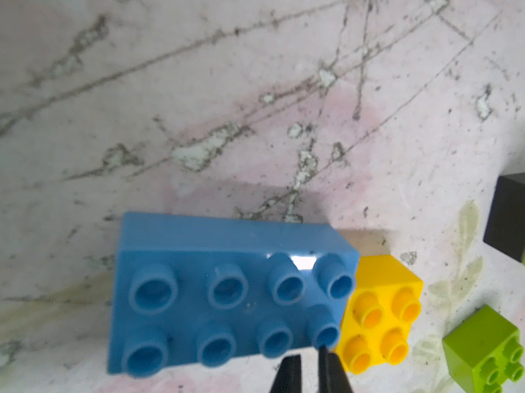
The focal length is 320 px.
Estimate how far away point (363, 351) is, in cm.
10.4
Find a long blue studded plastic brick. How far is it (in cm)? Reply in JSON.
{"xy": [226, 288], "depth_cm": 7.9}
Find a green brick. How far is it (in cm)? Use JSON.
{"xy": [482, 346], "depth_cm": 15.6}
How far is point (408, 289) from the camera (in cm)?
11.0
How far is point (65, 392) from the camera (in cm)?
9.1
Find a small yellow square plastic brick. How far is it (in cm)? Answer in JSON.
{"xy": [382, 308], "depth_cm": 10.1}
